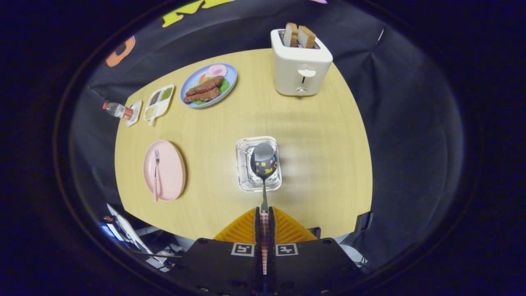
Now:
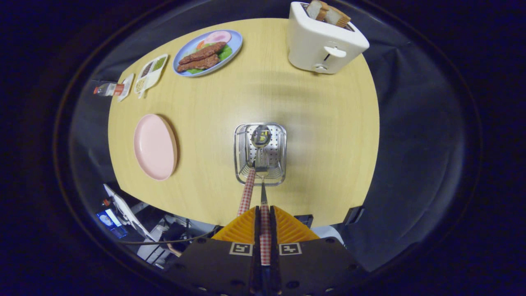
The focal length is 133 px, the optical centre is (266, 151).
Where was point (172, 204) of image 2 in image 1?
[178, 225]
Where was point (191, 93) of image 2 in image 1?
[197, 123]
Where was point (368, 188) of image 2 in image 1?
[372, 193]
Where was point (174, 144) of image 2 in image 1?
[183, 169]
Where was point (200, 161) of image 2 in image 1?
[207, 183]
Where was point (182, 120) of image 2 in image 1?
[190, 146]
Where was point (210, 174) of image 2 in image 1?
[216, 195]
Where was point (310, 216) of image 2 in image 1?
[318, 228]
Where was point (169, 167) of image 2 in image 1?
[177, 190]
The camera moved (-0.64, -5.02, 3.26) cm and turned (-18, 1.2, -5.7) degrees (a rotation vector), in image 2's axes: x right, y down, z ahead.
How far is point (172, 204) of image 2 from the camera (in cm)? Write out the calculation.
Match in image 1: (178, 225)
Lens distortion: too large to triangulate
Depth ≈ 33.3 cm
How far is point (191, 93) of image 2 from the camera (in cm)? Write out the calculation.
Match in image 1: (197, 123)
Lens distortion: too large to triangulate
Depth ≈ 26.7 cm
